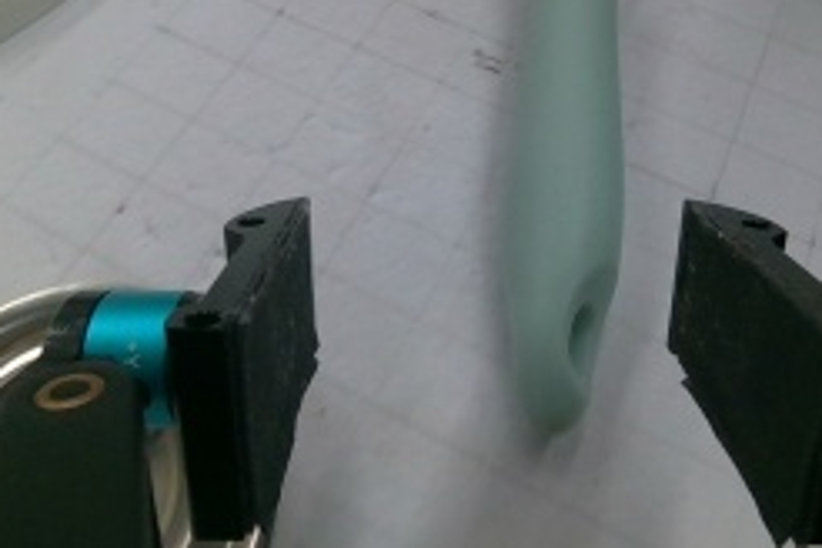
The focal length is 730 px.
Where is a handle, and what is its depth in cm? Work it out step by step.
Location: (563, 178)
Edges: (511, 161), (621, 165)
Size in the image = √((621 − 511)² + (165 − 161)²) = 110 px
True size ≈ 2.3 cm
Distance = focal length × true size ÷ size in the image = 730 × 2.3 ÷ 110 = 15.3 cm
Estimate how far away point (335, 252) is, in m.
0.159
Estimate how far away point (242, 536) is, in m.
0.075
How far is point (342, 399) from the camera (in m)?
0.144
